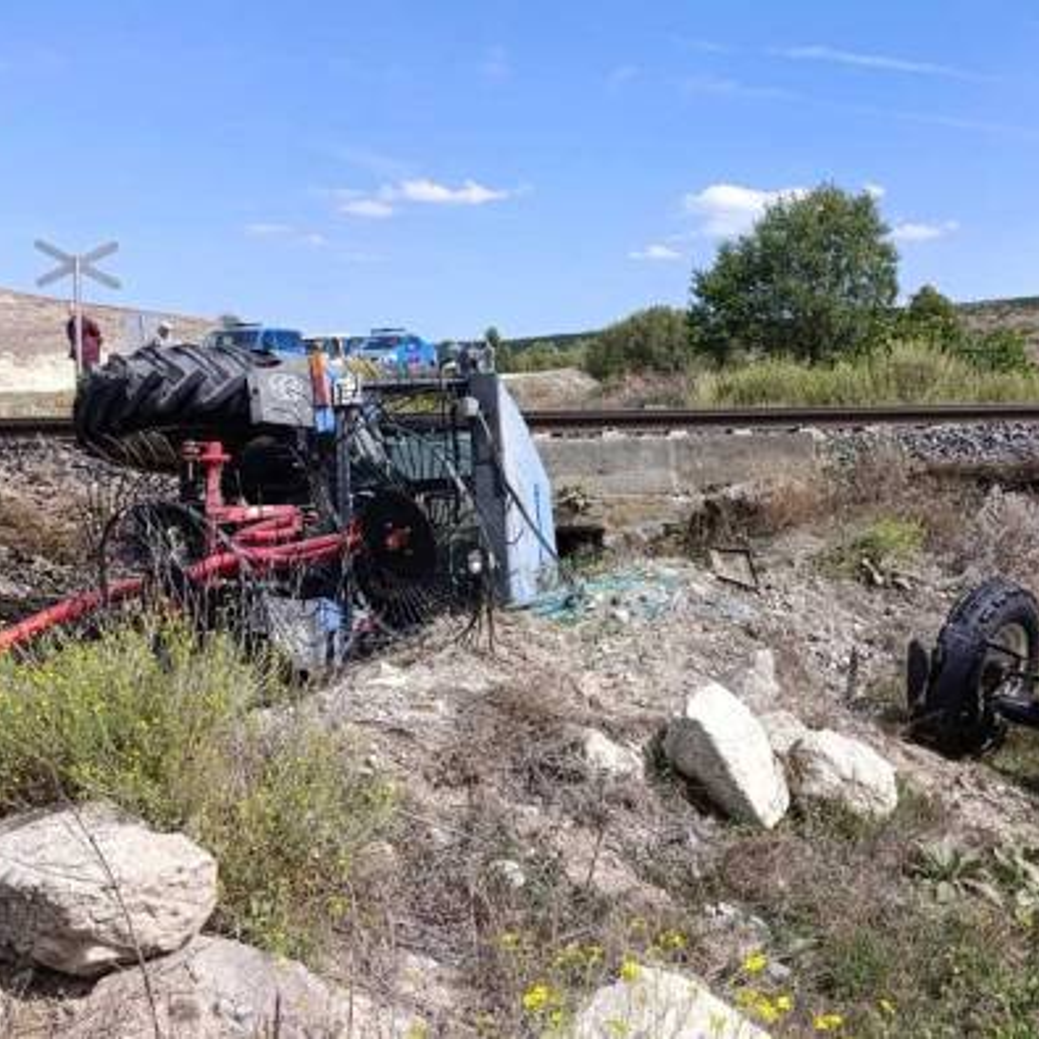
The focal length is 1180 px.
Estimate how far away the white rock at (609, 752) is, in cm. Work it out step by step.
Edge pixels: (572, 748), (646, 773)
Actual size ≈ 32.2 cm
Size in the image = sqrt((646 - 572)^2 + (773 - 748)^2) = 78 px
Depth = focal length * actual size / size in the image = 1180 * 32.2 / 78 = 487.1 cm
